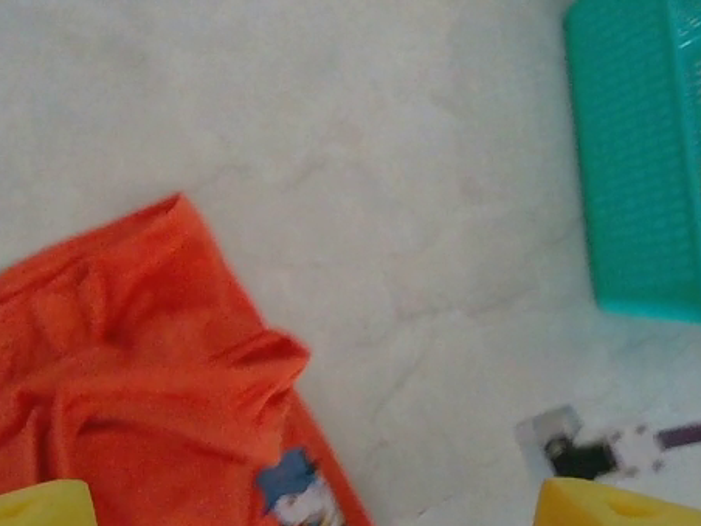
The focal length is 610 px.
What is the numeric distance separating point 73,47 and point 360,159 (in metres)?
0.180

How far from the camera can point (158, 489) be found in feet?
0.872

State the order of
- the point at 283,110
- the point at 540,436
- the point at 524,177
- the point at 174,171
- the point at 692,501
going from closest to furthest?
the point at 540,436 < the point at 174,171 < the point at 283,110 < the point at 524,177 < the point at 692,501

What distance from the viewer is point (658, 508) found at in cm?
8.0

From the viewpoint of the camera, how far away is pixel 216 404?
251mm

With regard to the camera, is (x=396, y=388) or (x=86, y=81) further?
(x=396, y=388)

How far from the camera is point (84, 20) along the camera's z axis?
0.291 metres

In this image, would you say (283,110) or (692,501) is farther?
(692,501)

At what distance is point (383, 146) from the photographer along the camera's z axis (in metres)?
0.408

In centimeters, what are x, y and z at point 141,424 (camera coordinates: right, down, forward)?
(-8.8, 6.8, 25.0)

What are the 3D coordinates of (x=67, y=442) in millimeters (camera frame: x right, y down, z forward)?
(-113, 72, 232)

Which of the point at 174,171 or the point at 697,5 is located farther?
the point at 697,5

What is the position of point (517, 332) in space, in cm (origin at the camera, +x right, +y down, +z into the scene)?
(12.5, 5.3, 46.8)

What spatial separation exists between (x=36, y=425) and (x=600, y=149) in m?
0.481

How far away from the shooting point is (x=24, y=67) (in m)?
0.269

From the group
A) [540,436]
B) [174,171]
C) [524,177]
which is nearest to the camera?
[540,436]

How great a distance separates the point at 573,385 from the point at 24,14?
45.8 centimetres

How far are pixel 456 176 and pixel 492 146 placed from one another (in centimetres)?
5.3

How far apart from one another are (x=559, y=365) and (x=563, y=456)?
259mm

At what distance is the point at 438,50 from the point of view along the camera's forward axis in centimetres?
46.0

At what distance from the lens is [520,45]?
529 millimetres

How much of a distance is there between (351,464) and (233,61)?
24.1 centimetres

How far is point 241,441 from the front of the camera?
0.839 feet
